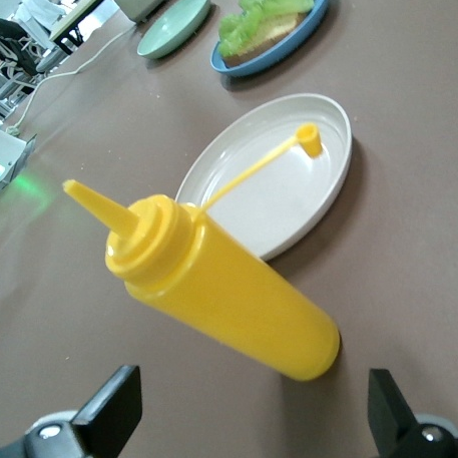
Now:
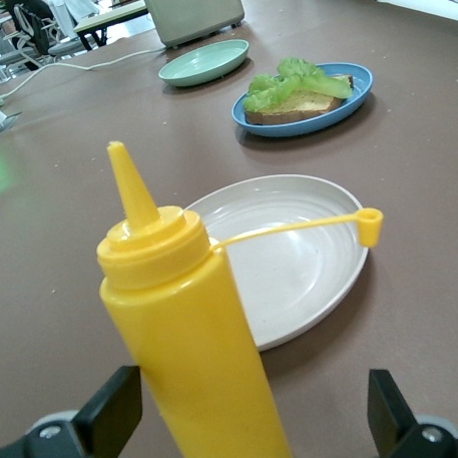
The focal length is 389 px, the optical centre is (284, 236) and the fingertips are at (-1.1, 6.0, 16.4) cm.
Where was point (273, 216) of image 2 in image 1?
[272, 142]
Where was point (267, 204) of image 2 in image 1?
[263, 134]
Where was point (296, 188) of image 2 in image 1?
[282, 111]
